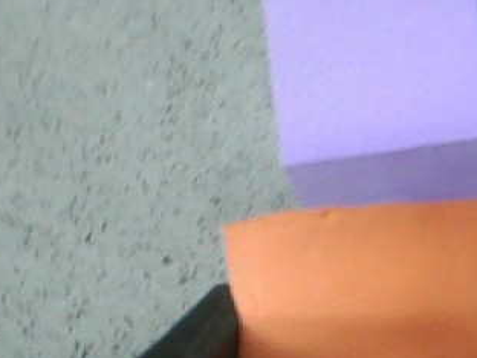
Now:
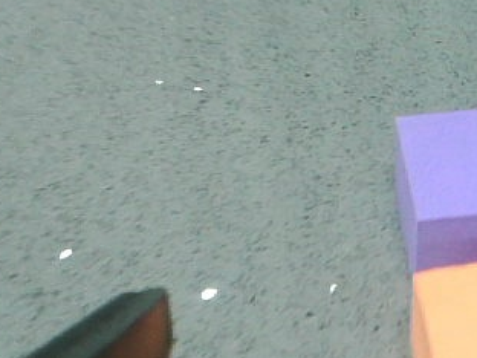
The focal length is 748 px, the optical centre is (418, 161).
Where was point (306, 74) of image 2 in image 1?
out of view
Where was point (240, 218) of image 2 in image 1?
[75, 110]
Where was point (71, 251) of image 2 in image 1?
out of view
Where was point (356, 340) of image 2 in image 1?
hidden
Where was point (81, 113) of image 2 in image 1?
out of view
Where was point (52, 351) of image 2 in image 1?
on the gripper
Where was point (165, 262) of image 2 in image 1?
out of view
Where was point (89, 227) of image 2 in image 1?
out of view
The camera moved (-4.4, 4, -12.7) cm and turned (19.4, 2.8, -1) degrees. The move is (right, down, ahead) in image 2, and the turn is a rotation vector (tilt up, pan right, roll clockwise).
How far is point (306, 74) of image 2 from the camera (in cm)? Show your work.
In image 1: out of view, so can't triangulate
Estimated depth ≈ 44.9 cm
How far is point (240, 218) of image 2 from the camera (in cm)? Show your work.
In image 1: (75, 110)
Lens distortion: small
Without the rotation = (75, 110) rotated by (-19.4, -2.8, 1) degrees = (15, 364)
Parallax in x = 15 − 240 = -225 px
Pixels from centre = 15 − 418 = -403 px
Depth = (focal length × move right − pixels from centre × move ahead) / parallax = (748 × (-4.4) − (-403) × (-12.7)) / (-225) = (-3291.2 − 5118.1) / (-225) = -8409.3 / (-225) = 37.4 cm
